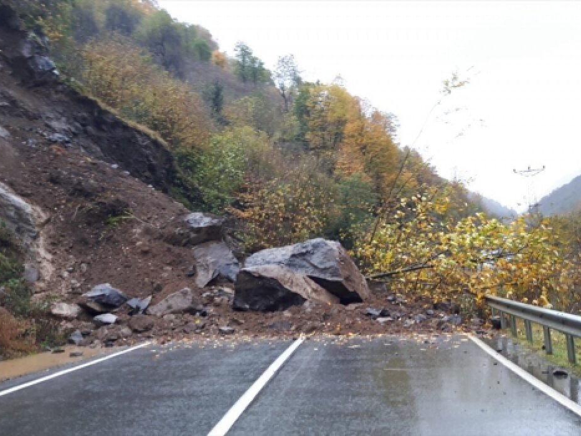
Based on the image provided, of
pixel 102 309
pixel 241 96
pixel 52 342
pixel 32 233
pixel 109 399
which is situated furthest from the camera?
pixel 241 96

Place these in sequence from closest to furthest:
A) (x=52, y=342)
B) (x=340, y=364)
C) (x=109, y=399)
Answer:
(x=109, y=399)
(x=340, y=364)
(x=52, y=342)

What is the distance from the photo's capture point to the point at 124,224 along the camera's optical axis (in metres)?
19.9

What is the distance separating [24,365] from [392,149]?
33.0m

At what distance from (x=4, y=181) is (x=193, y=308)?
28.7 ft

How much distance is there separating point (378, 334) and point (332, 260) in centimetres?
417

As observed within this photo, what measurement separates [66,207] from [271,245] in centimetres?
800

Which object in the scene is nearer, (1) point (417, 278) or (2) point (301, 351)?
(2) point (301, 351)

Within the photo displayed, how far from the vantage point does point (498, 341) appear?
10538 millimetres

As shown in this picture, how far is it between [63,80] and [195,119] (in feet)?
25.4

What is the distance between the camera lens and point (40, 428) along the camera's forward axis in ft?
17.4

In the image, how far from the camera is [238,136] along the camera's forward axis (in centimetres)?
3420

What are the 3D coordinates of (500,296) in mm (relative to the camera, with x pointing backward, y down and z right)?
(-14413, 1963, 5243)

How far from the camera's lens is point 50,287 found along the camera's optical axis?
15601 millimetres

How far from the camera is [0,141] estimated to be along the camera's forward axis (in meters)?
20.5

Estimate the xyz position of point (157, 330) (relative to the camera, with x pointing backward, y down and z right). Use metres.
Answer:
(-12.88, 2.53, -3.00)

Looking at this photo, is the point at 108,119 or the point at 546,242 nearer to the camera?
the point at 546,242

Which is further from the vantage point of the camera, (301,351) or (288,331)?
(288,331)

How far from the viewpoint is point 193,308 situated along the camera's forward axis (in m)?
14.5

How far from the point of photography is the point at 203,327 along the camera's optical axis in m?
13.2

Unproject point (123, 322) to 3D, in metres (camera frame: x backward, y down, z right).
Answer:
(-13.38, 2.45, -3.90)

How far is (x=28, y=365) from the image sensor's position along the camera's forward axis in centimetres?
969

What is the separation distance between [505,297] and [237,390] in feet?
32.4
